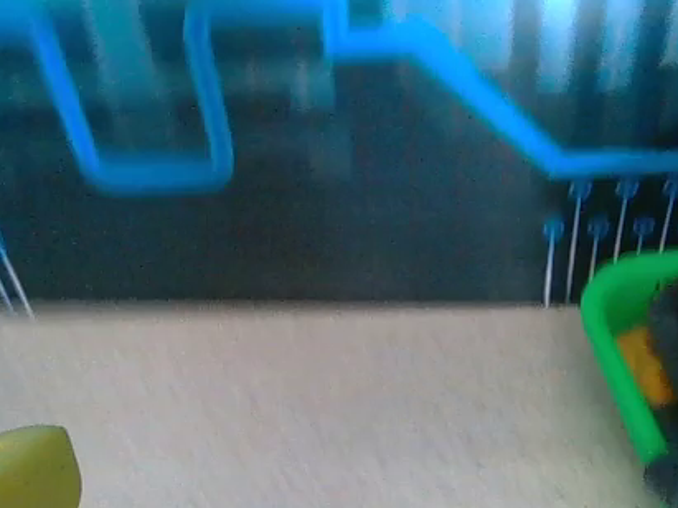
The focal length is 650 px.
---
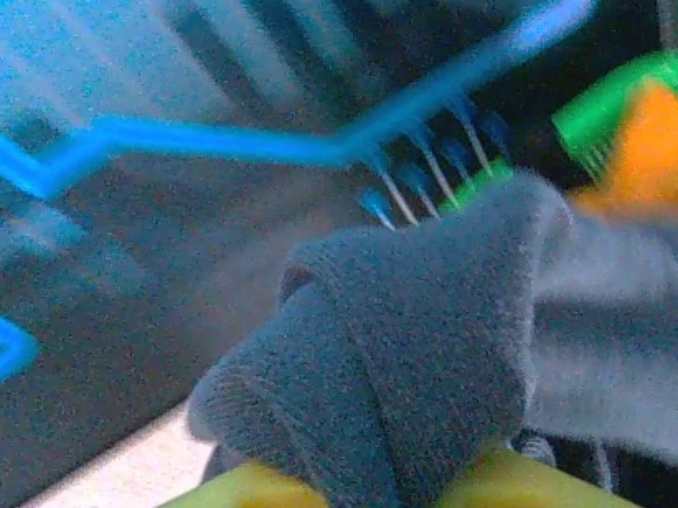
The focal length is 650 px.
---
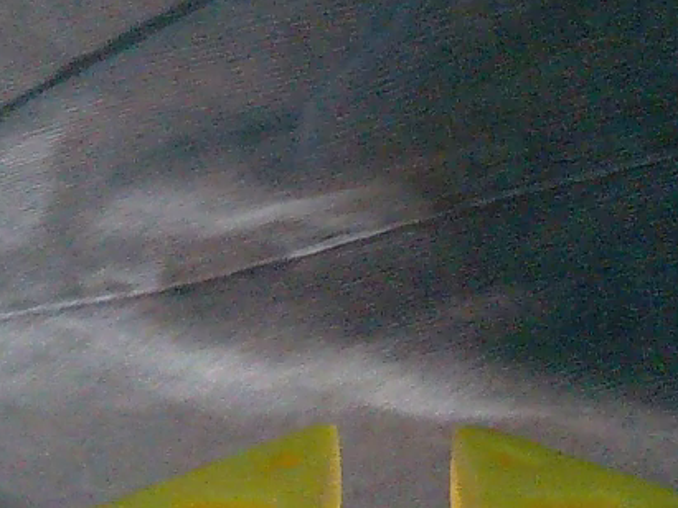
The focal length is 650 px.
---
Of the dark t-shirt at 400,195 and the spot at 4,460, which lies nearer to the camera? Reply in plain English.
It's the dark t-shirt at 400,195.
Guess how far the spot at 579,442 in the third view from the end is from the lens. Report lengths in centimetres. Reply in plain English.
Roughly 46.5 cm from the viewpoint.
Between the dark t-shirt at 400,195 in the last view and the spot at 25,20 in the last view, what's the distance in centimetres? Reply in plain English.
It comes to 8.0 cm.
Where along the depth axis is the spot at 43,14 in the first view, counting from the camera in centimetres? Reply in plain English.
Maybe 46.6 cm.
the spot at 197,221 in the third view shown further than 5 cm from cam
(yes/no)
yes
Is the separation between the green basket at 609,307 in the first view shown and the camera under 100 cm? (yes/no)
yes
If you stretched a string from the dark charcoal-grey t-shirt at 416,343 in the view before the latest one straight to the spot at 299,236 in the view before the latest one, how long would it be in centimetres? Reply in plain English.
Roughly 41.6 cm in a straight line.
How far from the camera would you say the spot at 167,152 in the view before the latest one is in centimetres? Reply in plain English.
41.1 cm or so.
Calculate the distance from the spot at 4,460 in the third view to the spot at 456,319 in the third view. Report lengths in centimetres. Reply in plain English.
I'd say 16.0 cm.
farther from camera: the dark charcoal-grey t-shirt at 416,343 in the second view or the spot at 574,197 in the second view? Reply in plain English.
Looks like the spot at 574,197 in the second view.
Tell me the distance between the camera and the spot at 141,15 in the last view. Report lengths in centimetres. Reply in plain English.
11.3 cm, roughly.
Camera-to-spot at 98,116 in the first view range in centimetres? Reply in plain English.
51.3 cm.
